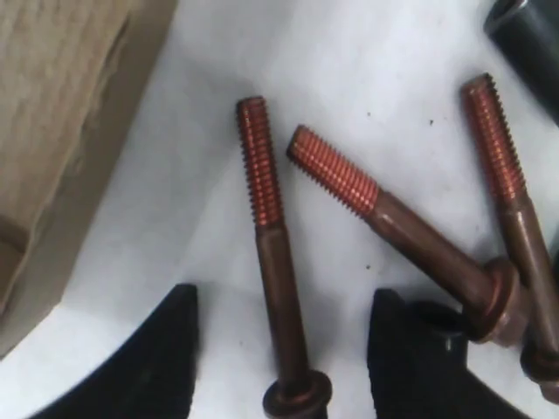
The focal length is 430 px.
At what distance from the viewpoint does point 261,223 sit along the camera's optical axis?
10.8 cm

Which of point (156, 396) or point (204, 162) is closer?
point (156, 396)

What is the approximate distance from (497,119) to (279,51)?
5.7 centimetres

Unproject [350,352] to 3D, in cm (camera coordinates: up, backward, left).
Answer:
(-4.8, -12.9, -2.1)

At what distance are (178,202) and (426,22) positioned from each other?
80 mm

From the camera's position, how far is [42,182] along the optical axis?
112mm

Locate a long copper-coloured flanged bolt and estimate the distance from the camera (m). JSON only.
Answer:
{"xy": [278, 262], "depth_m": 0.108}

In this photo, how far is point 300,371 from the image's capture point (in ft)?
0.366

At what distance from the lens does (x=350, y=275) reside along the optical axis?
0.405 feet

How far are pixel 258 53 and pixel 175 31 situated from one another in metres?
0.021

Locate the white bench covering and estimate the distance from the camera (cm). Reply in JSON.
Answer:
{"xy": [367, 78], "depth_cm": 11.2}

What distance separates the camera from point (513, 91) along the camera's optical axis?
0.379 ft

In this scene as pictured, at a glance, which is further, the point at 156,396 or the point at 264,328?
the point at 264,328

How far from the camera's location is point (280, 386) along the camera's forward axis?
0.113 metres

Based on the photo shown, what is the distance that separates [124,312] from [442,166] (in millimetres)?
98

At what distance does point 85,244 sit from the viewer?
11.8 cm

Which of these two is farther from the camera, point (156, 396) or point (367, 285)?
point (367, 285)

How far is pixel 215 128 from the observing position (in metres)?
0.113

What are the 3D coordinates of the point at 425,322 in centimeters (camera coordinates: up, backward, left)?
(-3.5, -11.5, -3.9)
